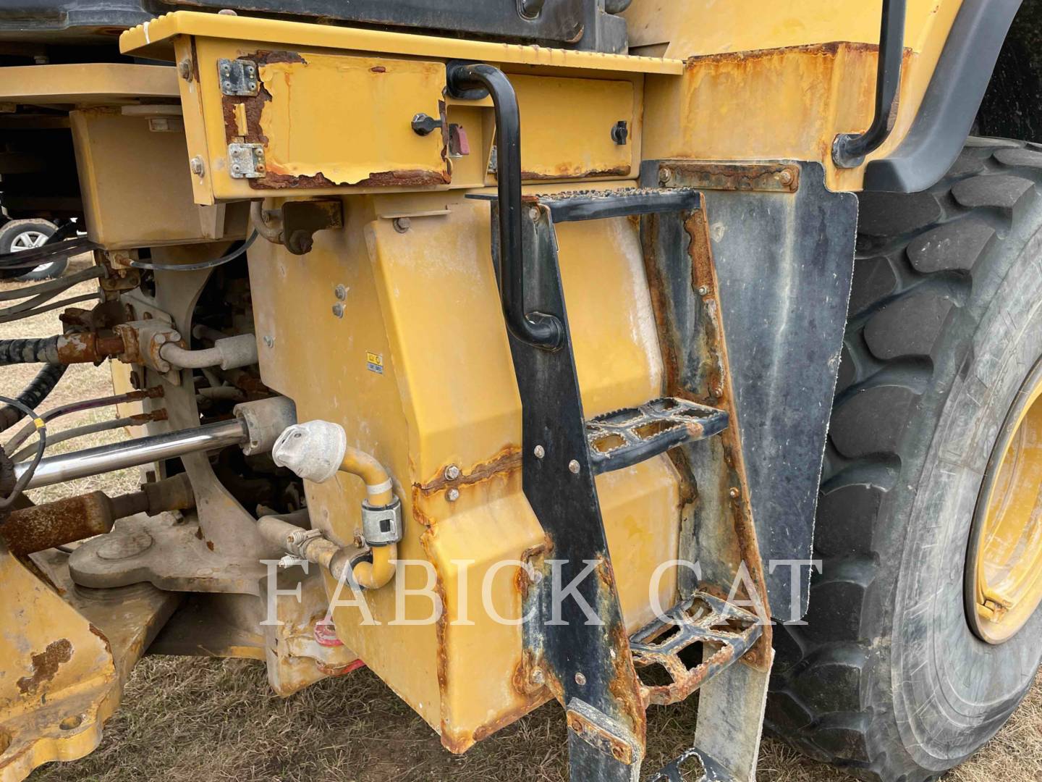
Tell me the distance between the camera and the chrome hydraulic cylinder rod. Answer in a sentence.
The chrome hydraulic cylinder rod is at a depth of 2.72 metres.
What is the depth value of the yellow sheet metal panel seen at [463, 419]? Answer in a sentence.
The yellow sheet metal panel seen at [463, 419] is at a depth of 2.44 metres.
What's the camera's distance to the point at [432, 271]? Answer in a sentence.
In this image, the depth of the point at [432, 271] is roughly 2.43 metres.
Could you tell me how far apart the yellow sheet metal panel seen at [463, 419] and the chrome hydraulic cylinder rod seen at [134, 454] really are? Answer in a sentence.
From the yellow sheet metal panel seen at [463, 419] to the chrome hydraulic cylinder rod seen at [134, 454] it is 0.75 metres.
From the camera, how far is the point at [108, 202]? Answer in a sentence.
The camera is separated from the point at [108, 202] by 2.60 metres.
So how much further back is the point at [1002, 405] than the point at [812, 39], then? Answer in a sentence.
With the point at [812, 39] set to zero depth, the point at [1002, 405] sits at 0.40 metres.
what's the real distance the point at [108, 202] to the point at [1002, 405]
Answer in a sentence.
The real-world distance between the point at [108, 202] and the point at [1002, 405] is approximately 1.97 metres.
